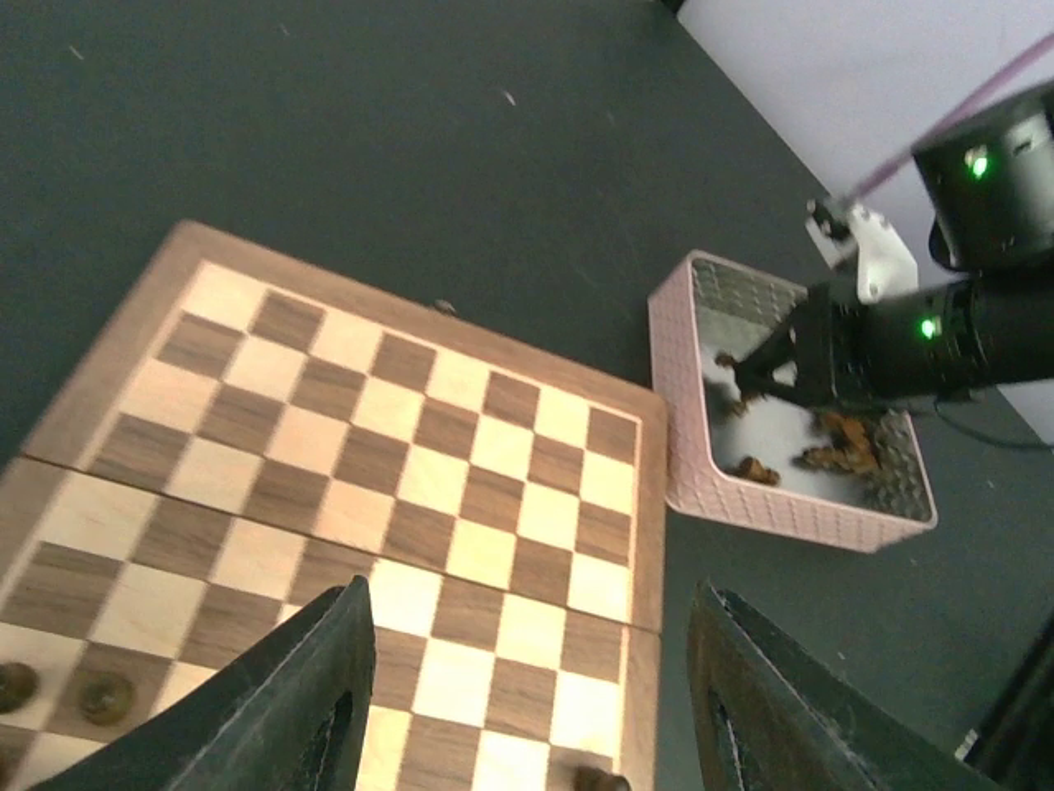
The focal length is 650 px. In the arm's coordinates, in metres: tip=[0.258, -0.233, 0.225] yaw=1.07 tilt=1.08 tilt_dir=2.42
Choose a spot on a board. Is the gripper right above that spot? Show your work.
Board: pixel (275, 429)
Going straight down, the gripper lands at: (346, 745)
Gap right in the picture ≈ -0.053 m
Gap up in the picture ≈ 0.126 m
Picture right, in the arm's axes = (cos(yaw), sin(yaw)) = (cos(1.07), sin(1.07)) = (0.480, 0.877)
Picture up, in the arm's axes = (-sin(yaw), cos(yaw)) = (-0.877, 0.480)
Move = gap right × picture right + gap up × picture up = -0.053 × (0.480, 0.877) + 0.126 × (-0.877, 0.480) = (-0.136, 0.014) m
New position = tip + move = (0.258, -0.233) + (-0.136, 0.014) = (0.122, -0.219) m
Length of the move = √((-0.136)² + 0.014²) = 0.137 m
Lined up (within 0.02 m)? 0.137 ≥ 0.02, so no
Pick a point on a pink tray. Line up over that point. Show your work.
Pink tray: pixel (715, 305)
Going straight down, the gripper lands at: (346, 745)
Gap right in the picture ≈ 0.223 m
Gap up in the picture ≈ 0.305 m
Picture right, in the arm's axes = (cos(yaw), sin(yaw)) = (cos(1.07), sin(1.07)) = (0.480, 0.877)
Picture up, in the arm's axes = (-sin(yaw), cos(yaw)) = (-0.877, 0.480)
Move = gap right × picture right + gap up × picture up = 0.223 × (0.480, 0.877) + 0.305 × (-0.877, 0.480) = (-0.160, 0.342) m
New position = tip + move = (0.258, -0.233) + (-0.160, 0.342) = (0.098, 0.109) m
Length of the move = √((-0.160)² + 0.342²) = 0.378 m
Already lined up (within 0.02 m)? 0.378 ≥ 0.02, so no
